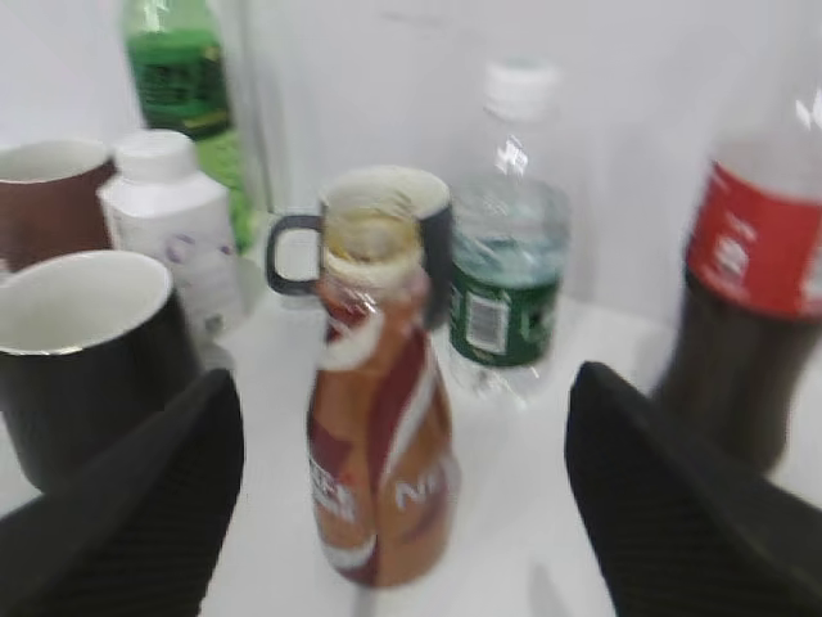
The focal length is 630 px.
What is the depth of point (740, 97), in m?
0.320
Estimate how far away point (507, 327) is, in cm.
31.0
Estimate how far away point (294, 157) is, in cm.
50.8
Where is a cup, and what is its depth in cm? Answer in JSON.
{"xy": [95, 343], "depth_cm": 24.6}
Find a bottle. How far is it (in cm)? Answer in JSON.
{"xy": [511, 219], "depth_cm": 29.5}
